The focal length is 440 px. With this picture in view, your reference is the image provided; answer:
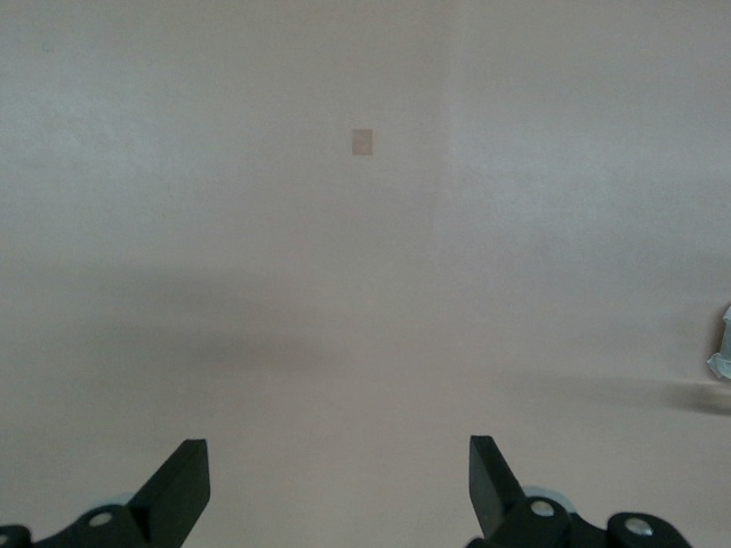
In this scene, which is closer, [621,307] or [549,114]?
[549,114]

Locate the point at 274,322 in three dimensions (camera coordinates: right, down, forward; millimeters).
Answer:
(-115, 53, 539)

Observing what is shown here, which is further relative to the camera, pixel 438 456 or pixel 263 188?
pixel 438 456

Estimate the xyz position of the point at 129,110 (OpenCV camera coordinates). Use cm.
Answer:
(-27.3, -19.3, 50.1)

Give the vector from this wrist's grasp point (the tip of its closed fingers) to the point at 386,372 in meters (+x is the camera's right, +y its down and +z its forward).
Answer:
(0.032, 0.054, 0.386)

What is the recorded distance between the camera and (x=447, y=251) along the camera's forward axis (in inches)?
20.89

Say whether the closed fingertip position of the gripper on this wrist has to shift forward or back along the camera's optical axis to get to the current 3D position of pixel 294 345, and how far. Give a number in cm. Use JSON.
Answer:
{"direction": "forward", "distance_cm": 37.9}

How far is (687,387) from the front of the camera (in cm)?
56.1

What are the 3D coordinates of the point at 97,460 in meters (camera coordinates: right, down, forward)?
(-0.346, 0.232, 0.559)

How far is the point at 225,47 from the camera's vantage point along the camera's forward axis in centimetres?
49.4

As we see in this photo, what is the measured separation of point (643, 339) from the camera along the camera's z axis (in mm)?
551

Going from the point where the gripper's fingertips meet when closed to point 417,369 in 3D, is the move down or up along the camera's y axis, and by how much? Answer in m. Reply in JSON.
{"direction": "down", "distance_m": 0.050}

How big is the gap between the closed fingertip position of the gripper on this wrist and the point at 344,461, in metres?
0.437

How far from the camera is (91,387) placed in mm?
546

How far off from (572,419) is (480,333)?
0.169 metres

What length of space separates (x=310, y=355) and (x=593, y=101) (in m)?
0.450

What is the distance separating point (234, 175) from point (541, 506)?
19.16 inches

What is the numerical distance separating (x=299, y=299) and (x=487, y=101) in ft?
1.046

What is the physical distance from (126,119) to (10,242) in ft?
0.666

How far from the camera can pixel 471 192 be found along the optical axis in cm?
52.1

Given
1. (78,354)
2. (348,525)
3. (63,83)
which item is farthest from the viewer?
(348,525)

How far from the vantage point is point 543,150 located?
516 millimetres

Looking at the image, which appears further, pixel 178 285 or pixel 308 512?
pixel 308 512

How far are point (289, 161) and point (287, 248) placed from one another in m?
0.101

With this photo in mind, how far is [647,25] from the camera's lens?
497mm

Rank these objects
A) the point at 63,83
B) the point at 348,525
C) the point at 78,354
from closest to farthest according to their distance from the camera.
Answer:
the point at 63,83, the point at 78,354, the point at 348,525

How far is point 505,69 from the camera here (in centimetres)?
50.2
